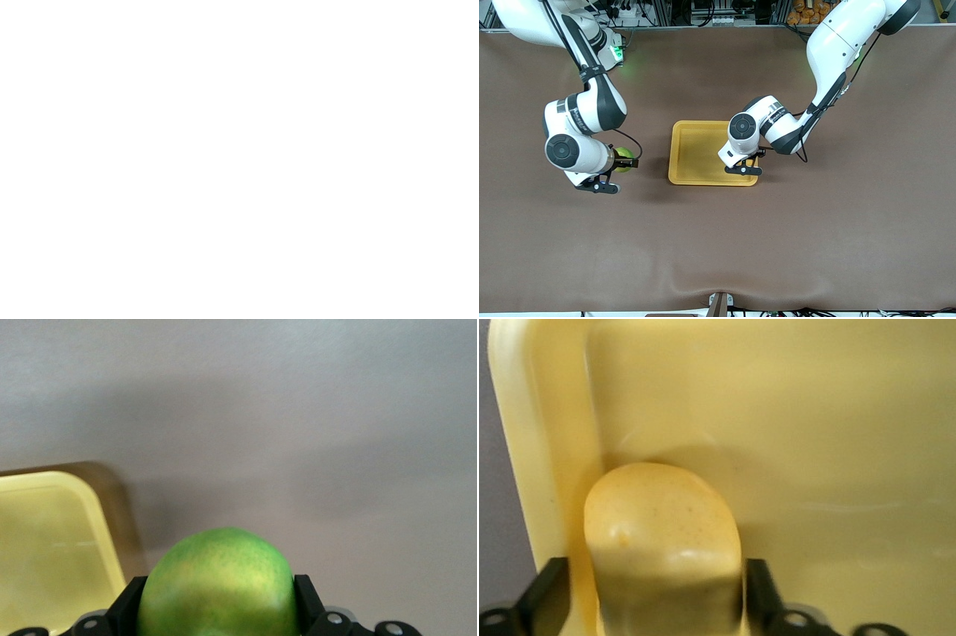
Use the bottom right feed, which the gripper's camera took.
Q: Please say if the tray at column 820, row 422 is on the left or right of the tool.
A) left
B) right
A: B) right
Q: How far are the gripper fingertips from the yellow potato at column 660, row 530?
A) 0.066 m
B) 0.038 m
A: B) 0.038 m
